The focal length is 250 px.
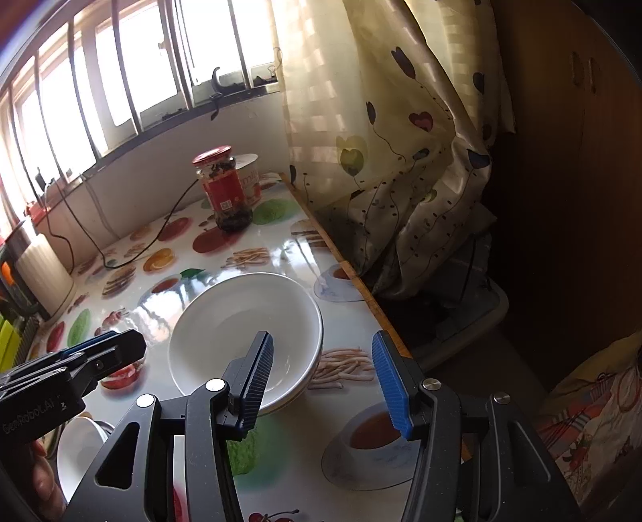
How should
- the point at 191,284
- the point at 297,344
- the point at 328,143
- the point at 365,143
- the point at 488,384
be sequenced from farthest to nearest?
the point at 488,384 > the point at 328,143 > the point at 365,143 > the point at 191,284 > the point at 297,344

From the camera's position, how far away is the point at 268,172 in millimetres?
570

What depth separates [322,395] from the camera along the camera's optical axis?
182mm

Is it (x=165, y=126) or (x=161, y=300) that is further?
(x=165, y=126)

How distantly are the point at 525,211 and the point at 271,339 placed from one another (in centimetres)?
76.5

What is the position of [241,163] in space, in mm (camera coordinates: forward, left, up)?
(413, 148, 203)

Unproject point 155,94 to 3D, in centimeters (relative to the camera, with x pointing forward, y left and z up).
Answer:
(40.7, 43.3, 46.5)

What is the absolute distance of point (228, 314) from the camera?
0.602 ft

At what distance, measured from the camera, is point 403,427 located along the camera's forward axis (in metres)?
0.066

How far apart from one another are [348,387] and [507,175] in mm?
746

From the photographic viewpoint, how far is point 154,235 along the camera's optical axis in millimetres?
461

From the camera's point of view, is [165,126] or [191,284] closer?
[191,284]

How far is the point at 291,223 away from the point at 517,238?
0.676 meters

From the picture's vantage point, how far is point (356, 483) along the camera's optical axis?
12.5 centimetres

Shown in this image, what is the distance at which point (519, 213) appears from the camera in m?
0.540

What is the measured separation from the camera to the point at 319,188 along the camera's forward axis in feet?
1.581

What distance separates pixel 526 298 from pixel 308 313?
81.4cm

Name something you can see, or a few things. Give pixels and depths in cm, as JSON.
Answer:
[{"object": "heart-patterned curtain", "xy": [381, 133], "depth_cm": 39.8}, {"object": "white bowl", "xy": [245, 333], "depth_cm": 17.8}]
